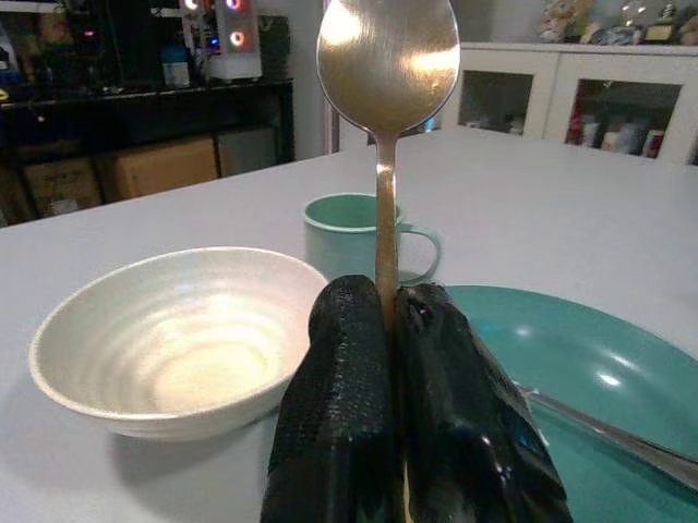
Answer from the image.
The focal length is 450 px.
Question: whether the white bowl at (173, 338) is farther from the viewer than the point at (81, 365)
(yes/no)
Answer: Yes

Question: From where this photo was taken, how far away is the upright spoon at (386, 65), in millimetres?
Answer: ~120 mm

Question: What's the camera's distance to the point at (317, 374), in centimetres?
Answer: ~6.5 cm

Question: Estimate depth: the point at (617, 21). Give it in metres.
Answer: ~1.102 m

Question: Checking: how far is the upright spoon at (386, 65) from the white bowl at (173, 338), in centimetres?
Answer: ~21.5 cm

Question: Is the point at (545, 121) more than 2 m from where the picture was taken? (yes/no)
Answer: No

